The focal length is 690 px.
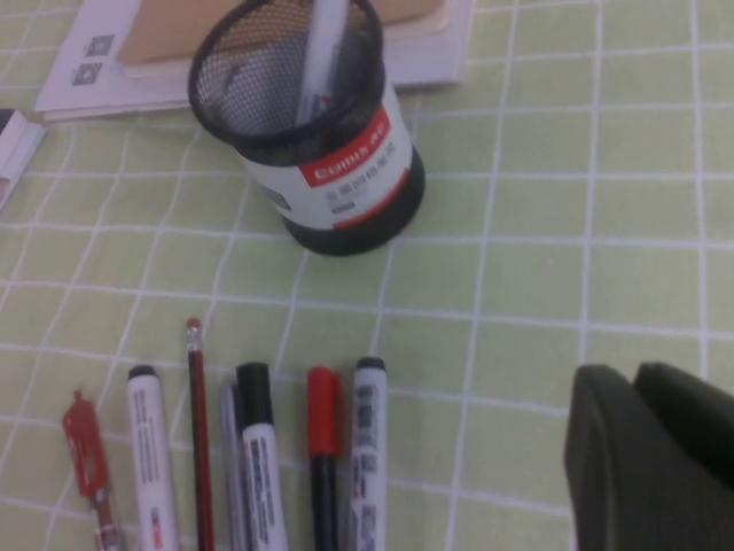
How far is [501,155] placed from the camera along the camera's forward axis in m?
0.369

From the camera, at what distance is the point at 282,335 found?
1.169 feet

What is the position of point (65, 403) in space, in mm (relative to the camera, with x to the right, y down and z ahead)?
(-157, 65, 375)

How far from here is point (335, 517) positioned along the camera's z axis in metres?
0.300

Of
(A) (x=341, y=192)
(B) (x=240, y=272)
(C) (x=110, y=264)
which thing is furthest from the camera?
(C) (x=110, y=264)

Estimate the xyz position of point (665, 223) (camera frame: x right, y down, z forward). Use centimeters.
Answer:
(14.3, -2.8, 32.4)

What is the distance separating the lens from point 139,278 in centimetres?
40.2

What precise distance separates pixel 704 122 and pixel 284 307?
0.751ft

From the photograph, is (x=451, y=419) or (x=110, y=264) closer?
(x=451, y=419)

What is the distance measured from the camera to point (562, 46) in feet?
1.285

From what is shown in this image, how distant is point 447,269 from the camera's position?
34.7 cm

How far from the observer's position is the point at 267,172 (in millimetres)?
312

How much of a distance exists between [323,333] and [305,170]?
8.8 centimetres

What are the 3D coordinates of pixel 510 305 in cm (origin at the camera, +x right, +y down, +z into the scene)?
(7.2, 1.1, 32.8)

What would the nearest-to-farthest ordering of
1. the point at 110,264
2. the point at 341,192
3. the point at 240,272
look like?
the point at 341,192
the point at 240,272
the point at 110,264

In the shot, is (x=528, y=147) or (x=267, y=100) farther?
(x=528, y=147)

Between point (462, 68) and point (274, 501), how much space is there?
0.824 feet

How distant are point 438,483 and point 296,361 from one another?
0.094 metres

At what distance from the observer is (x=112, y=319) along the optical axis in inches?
15.49

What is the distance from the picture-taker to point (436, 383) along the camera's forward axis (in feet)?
1.051

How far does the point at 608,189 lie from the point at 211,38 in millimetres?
202

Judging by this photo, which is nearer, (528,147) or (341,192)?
(341,192)

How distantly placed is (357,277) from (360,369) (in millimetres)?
59
